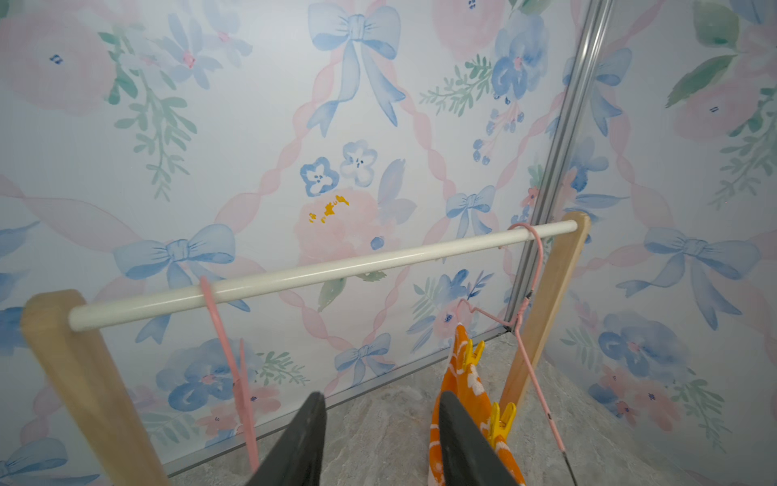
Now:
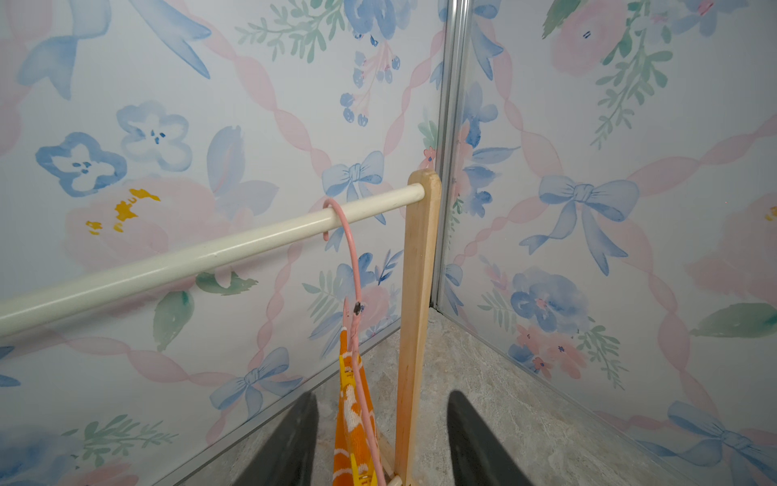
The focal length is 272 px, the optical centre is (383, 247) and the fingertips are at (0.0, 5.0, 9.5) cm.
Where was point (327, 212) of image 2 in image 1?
[521, 231]
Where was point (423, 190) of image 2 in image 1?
[576, 225]
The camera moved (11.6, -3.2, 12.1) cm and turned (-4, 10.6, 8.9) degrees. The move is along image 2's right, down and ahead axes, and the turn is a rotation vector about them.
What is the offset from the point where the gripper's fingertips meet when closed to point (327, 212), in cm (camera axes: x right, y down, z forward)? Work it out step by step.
In image 1: (521, 231)
Lens distortion: small
With the camera's turn undone = (521, 231) rotated by (4, -10.6, -8.9) degrees = (458, 197)
Parallax in x = 458 − 327 = 131 px
Pixels from centre = 458 − 383 = 75 px
Depth = (focal length × move right − pixels from centre × move ahead) / parallax = (272 × 11.6 − 75 × 12.1) / 131 = (3155.2 − 907.5) / 131 = 2247.7 / 131 = 17.2 cm
Right of the camera = (x − centre x) × depth / focal length = (327 − 383) × 17.2 / 272 = -3.5 cm
Down from the camera = (y − centre y) × depth / focal length = (212 − 247) × 17.2 / 272 = -2.2 cm
From the fingertips = (right, down, depth) − fingertips = (-3.5, -2.2, 17.2) − (0.0, 5.0, 9.5) = (-3.5, -7.2, 7.7) cm
Between the fingers? no
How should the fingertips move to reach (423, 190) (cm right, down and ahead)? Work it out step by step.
In image 1: (576, 225)
Lens distortion: small
With the camera's turn undone = (576, 225) rotated by (4, -10.6, -8.9) degrees = (504, 186)
Parallax in x = 504 − 423 = 81 px
Pixels from centre = 504 − 383 = 121 px
Depth = (focal length × move right − pixels from centre × move ahead) / parallax = (272 × 11.6 − 121 × 12.1) / 81 = (3155.2 − 1464.1) / 81 = 1691.1 / 81 = 20.9 cm
Right of the camera ≈ 3.1 cm
Down from the camera ≈ -4.1 cm
From the fingertips = (right, down, depth) − fingertips = (3.1, -4.1, 20.9) − (0.0, 5.0, 9.5) = (3.1, -9.1, 11.4) cm
Between the fingers? no
